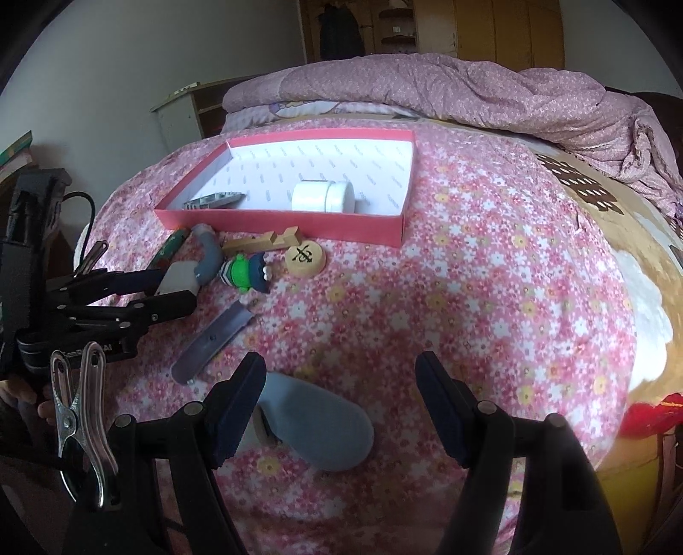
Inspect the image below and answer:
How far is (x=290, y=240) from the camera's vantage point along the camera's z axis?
0.20m

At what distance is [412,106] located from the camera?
2.007 ft

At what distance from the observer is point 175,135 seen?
3.870ft

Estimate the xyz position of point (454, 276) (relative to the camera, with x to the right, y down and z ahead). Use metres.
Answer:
(0.081, -0.007, 0.179)

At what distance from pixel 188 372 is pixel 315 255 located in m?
0.12

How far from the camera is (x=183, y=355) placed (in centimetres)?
15.2

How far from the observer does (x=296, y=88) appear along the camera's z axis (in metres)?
0.67

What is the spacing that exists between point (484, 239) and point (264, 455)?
0.731ft

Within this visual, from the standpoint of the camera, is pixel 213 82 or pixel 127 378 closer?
pixel 127 378

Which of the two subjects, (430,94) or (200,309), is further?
(430,94)

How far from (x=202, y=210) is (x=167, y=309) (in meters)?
0.11

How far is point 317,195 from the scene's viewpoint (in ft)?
0.63

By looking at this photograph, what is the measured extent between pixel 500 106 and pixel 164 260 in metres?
0.77

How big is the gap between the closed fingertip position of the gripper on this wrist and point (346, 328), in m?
0.04

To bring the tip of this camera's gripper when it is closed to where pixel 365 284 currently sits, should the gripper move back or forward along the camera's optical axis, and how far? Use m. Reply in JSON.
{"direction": "forward", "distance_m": 0.056}

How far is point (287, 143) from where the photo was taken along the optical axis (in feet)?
1.06

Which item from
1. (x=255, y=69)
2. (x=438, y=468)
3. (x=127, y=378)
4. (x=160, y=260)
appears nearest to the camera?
(x=438, y=468)

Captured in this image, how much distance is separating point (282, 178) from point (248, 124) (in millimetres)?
736

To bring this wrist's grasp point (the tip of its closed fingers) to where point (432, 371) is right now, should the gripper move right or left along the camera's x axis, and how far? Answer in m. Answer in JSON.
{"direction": "right", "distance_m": 0.033}

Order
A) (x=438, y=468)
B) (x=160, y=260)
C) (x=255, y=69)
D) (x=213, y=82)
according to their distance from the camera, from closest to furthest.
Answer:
(x=438, y=468) → (x=160, y=260) → (x=213, y=82) → (x=255, y=69)

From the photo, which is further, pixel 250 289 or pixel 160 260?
pixel 160 260

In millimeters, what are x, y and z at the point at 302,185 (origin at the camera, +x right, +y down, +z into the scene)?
(-32, -80, 197)

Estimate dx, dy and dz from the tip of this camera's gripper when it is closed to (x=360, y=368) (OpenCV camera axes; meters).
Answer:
(0.010, 0.012, 0.023)

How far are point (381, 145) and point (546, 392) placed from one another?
0.31m

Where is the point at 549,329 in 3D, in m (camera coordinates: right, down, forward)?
(0.143, 0.030, 0.138)

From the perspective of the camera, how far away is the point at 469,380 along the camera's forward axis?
0.439 ft

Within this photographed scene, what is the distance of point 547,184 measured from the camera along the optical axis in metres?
0.25
